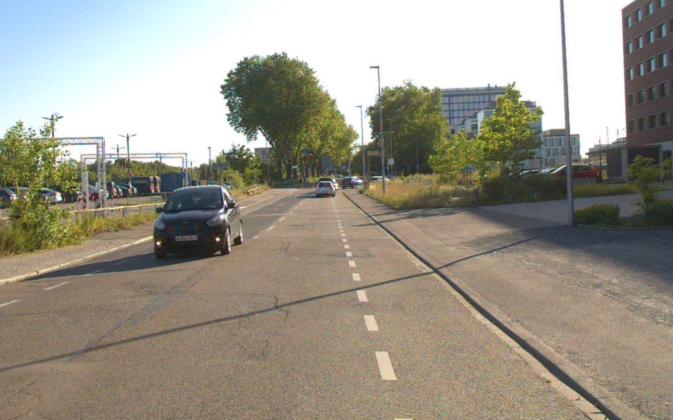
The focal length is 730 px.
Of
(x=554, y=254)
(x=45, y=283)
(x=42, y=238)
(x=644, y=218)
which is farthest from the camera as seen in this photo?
(x=42, y=238)

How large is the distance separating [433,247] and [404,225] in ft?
21.2

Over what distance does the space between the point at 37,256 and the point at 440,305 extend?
11.9 metres

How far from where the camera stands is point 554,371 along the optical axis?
6290mm

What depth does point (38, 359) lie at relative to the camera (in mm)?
6342

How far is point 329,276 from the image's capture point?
11.8 meters

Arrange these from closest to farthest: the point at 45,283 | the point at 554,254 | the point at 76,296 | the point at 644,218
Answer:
1. the point at 76,296
2. the point at 45,283
3. the point at 554,254
4. the point at 644,218

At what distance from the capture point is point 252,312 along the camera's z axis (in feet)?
28.3

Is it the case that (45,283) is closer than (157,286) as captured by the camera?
No

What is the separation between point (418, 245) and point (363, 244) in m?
1.39

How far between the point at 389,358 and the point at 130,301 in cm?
430

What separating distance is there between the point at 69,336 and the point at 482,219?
17.6m

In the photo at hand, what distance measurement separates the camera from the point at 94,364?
20.4ft

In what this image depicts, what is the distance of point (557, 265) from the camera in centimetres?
1188

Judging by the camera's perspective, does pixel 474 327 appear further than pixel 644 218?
No

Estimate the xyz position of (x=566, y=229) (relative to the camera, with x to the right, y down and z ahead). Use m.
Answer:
(5.69, 0.46, 18.08)

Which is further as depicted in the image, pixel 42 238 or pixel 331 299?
pixel 42 238

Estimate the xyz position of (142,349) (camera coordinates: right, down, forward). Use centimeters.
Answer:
(-176, 121, 673)

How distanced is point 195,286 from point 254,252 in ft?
16.0

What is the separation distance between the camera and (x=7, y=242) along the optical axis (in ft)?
63.9

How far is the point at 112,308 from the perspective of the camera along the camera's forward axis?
29.5 ft

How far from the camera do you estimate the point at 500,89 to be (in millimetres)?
47541

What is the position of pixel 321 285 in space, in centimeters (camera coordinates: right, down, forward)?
(-22, 104, 1062)
